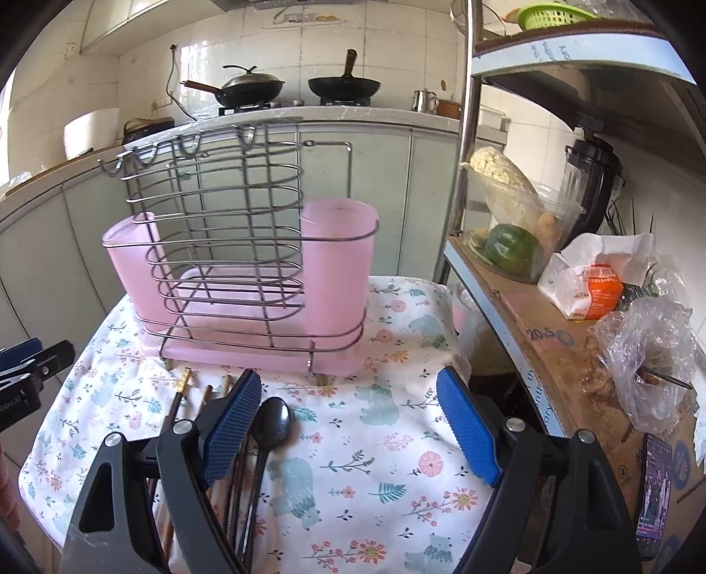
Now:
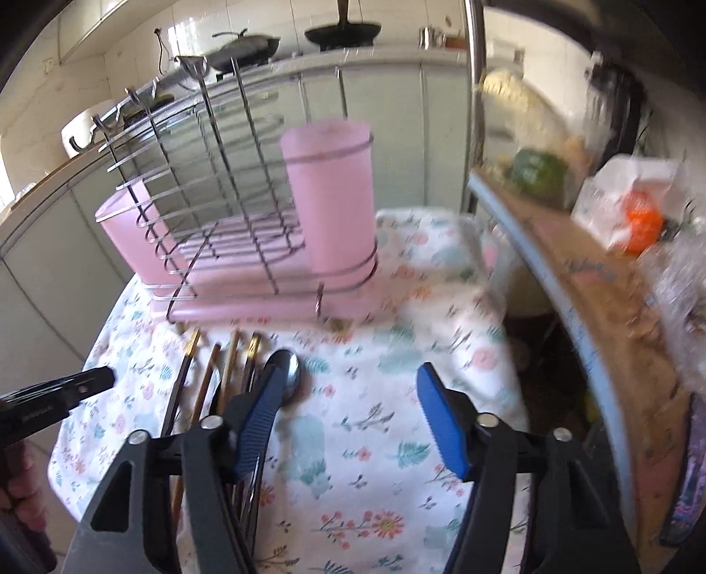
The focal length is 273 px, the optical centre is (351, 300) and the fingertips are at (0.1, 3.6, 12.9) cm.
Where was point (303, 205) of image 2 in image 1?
[310, 273]
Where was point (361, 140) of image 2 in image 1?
[369, 228]
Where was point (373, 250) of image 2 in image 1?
[362, 319]
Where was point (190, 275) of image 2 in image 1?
[189, 317]
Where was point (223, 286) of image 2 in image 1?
[219, 332]
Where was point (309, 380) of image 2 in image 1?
[297, 427]
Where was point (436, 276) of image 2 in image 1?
[412, 342]
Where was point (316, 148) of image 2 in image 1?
[329, 226]
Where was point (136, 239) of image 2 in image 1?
[140, 272]
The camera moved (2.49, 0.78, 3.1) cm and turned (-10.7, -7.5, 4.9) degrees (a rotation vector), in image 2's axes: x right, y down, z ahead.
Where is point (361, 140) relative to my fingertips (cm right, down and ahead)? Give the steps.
Match in image 1: (369, 228)
Lens distortion: noticeable, but triangulation still works here
Corrected for the turn = (369, 228) rotated by (10.7, 7.5, -4.9) degrees = (399, 165)
Parallax in x = 399 − 361 = 38 px
Pixels from centre = 399 − 351 = 48 px
Depth = (focal length × move right − pixels from centre × move ahead) / parallax = (273 × 2.49 − 48 × 3.1) / 38 = (679.77 − 148.8) / 38 = 530.97 / 38 = 14.0 cm
Right of the camera ≈ 0.6 cm
Down from the camera ≈ -9.4 cm
Offset = (right, down, depth) − fingertips = (0.6, -9.4, 14.0) − (0.1, 3.6, 12.9) = (0.5, -13.0, 1.1) cm
Between the fingers? no
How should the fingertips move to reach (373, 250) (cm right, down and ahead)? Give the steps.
Match in image 1: (362, 319)
Lens distortion: small
Corrected for the turn = (362, 319) rotated by (10.7, 7.5, -4.9) degrees = (398, 265)
Parallax in x = 398 − 373 = 25 px
Pixels from centre = 398 − 351 = 47 px
Depth = (focal length × move right − pixels from centre × move ahead) / parallax = (273 × 2.49 − 47 × 3.1) / 25 = (679.77 − 145.7) / 25 = 534.07 / 25 = 21.4 cm
Right of the camera = (x − centre x) × depth / focal length = (373 − 351) × 21.4 / 273 = 1.7 cm
Down from the camera = (y − centre y) × depth / focal length = (250 − 300) × 21.4 / 273 = -3.9 cm
Offset = (right, down, depth) − fingertips = (1.7, -3.9, 21.4) − (0.1, 3.6, 12.9) = (1.6, -7.5, 8.5) cm
Between the fingers? no
